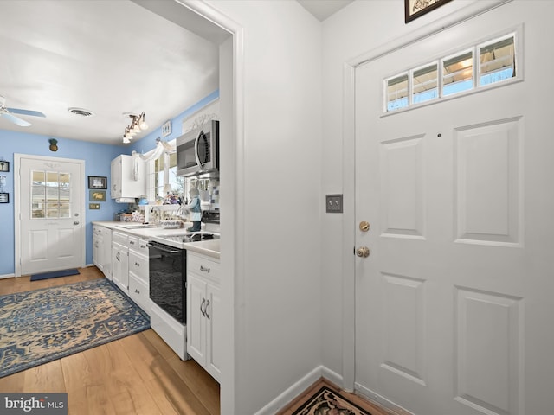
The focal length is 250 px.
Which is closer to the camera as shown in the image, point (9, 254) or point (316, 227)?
point (316, 227)

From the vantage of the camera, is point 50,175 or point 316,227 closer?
point 316,227

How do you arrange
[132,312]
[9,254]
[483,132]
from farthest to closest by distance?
[9,254], [132,312], [483,132]

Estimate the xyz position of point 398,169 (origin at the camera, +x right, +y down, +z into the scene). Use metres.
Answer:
(0.67, -0.21, 1.39)

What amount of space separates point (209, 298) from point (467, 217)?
1.48 m

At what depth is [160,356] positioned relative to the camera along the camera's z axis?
1989 millimetres

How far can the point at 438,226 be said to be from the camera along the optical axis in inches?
49.9

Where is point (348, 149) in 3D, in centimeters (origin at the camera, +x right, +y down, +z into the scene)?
(44, -36, 157)

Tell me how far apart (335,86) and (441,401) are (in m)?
1.86

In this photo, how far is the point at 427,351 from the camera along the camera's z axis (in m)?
1.31

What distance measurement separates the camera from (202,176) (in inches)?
100

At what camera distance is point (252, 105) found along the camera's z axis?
1.32 metres

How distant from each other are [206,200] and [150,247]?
0.80 metres

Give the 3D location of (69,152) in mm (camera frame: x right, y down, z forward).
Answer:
(-3947, -1046, 4812)

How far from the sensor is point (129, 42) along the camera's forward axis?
2027 mm

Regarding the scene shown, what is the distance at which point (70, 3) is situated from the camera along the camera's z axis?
162 centimetres

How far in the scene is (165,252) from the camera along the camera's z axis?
202 centimetres

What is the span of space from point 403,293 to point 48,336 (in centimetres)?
302

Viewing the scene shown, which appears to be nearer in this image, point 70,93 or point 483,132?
point 483,132

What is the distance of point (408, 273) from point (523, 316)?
0.46m

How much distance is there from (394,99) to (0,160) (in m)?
5.91

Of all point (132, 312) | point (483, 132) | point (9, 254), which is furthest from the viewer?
point (9, 254)

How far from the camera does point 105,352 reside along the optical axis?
206 cm
